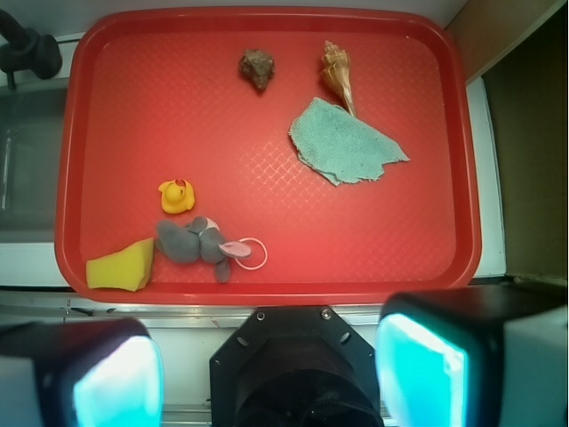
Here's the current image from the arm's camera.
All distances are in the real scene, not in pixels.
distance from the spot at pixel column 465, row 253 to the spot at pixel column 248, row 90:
26.5 cm
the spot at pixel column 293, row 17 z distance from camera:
28.7 cm
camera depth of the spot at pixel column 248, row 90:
29.1 cm
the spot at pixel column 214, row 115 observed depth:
28.9 cm
